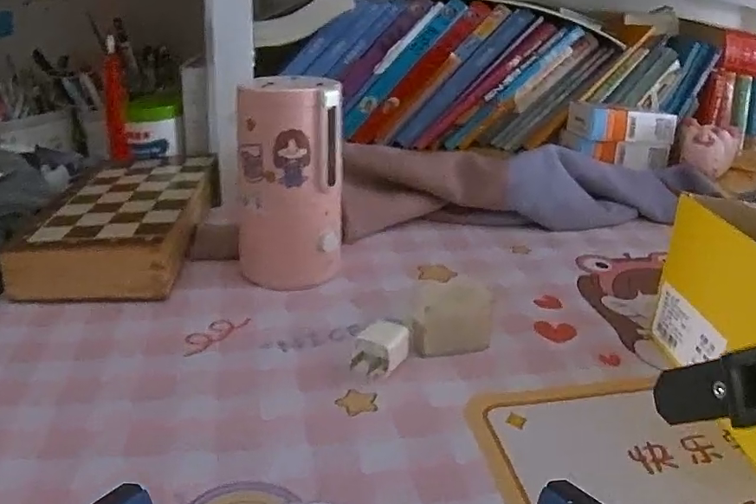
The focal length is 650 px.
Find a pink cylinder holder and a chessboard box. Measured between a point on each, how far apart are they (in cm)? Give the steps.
Pink cylinder holder: pixel (289, 118), depth ~ 46.4 cm
Chessboard box: pixel (130, 258), depth ~ 49.3 cm
Difference across the image ~ 16.4 cm
Depth difference = 49.3 - 46.4 = 2.9 cm
Straight-line distance = sqrt(difference across the image**2 + depth difference**2) = sqrt(16.4**2 + 2.9**2) = 16.7 cm
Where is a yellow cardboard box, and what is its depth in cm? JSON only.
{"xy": [746, 278], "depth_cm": 35.7}
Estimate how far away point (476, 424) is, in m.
0.385
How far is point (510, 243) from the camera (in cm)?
63.4
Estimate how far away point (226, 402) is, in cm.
40.1
